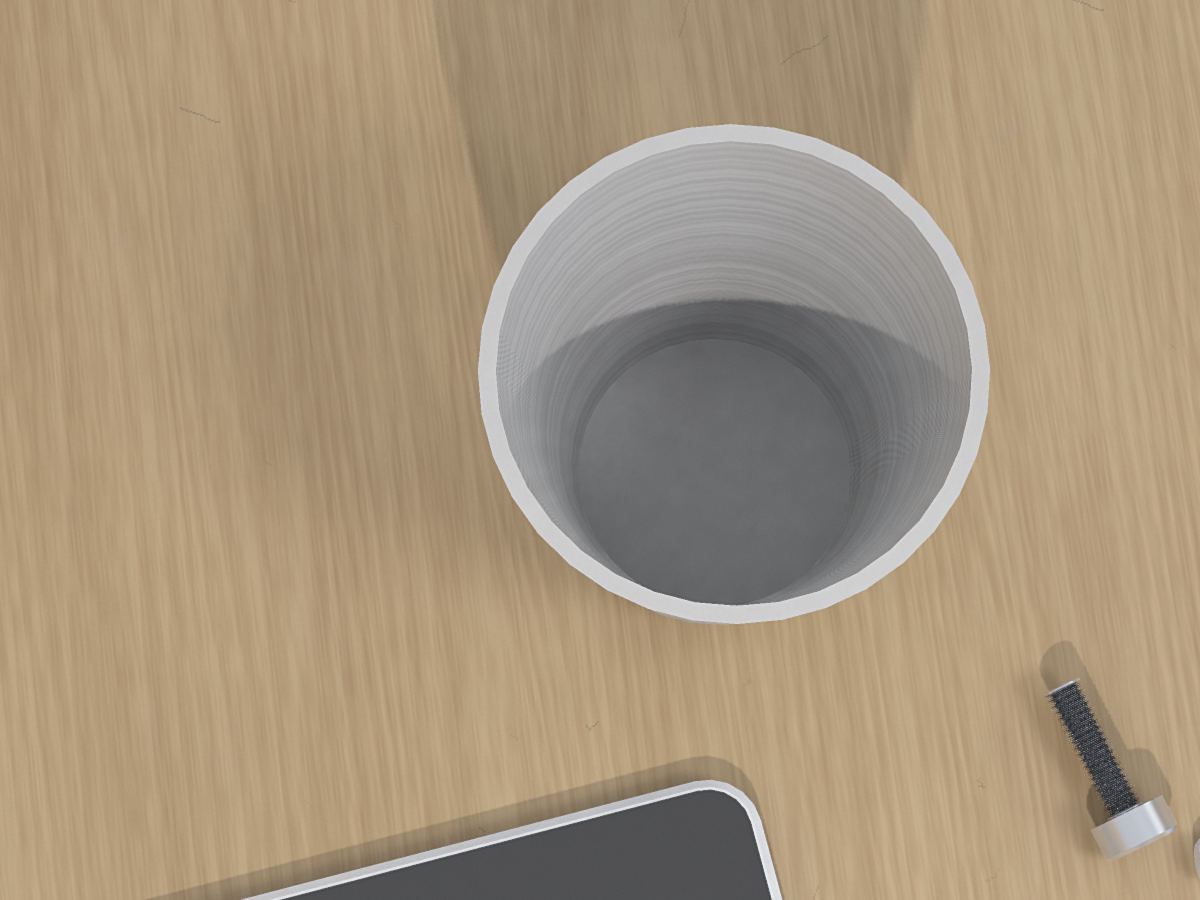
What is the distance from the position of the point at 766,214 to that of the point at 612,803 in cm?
12.0

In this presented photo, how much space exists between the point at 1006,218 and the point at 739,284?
2.69 inches

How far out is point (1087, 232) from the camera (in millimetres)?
593

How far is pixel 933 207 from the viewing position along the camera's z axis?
0.594 m

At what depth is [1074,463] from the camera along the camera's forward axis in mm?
584

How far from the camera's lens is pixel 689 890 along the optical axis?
0.560 metres

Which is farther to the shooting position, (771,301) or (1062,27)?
(1062,27)

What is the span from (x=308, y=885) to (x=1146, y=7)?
0.245m

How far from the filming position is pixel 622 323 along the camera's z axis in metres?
0.560

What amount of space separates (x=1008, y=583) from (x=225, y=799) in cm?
15.9

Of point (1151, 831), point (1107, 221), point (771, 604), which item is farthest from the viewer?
point (1107, 221)

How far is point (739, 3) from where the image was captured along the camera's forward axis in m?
0.603

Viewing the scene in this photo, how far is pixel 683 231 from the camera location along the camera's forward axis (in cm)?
53.2

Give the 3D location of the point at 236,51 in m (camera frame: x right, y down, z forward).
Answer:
(-0.074, -0.082, 0.601)

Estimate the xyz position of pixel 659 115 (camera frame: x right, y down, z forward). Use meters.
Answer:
(0.012, -0.068, 0.598)

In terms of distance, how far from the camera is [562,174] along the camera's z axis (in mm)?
596

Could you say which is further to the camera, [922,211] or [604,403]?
[604,403]
